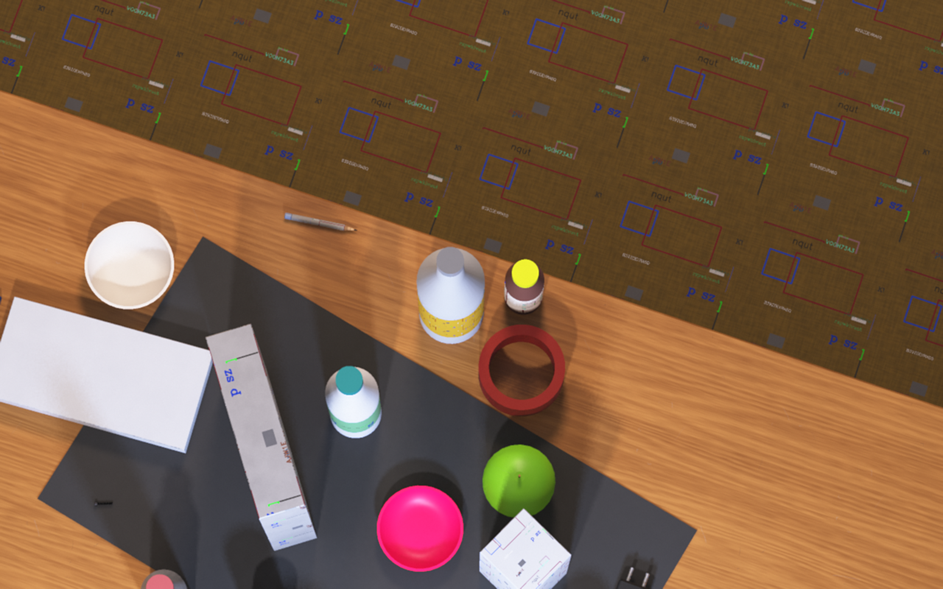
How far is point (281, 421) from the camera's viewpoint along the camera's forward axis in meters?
3.947

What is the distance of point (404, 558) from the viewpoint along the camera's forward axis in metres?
3.951

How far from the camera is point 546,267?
4.919 meters

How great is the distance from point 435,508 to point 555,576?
194 millimetres

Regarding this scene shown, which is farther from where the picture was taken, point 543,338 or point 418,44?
point 418,44

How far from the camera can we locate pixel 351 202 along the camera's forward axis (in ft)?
16.195

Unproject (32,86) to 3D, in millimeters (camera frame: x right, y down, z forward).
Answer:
(-634, -300, 4968)

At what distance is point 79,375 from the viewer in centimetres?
397.6

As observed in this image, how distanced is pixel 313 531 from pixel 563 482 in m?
0.300

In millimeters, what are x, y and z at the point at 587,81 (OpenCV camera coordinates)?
(168, -308, 4971)

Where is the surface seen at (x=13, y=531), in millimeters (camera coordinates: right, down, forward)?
(-528, 273, 3968)

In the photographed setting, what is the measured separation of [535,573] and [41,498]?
607mm

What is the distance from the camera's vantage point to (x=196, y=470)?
398.1cm

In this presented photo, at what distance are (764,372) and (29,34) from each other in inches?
57.56

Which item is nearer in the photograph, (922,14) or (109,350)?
(109,350)

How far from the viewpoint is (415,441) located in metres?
3.987

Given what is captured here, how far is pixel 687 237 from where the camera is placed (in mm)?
4927

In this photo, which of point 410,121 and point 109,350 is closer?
point 109,350

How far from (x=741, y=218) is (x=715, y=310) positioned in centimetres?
14.0

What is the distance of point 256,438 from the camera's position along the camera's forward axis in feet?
12.109

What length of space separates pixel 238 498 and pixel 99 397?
197mm
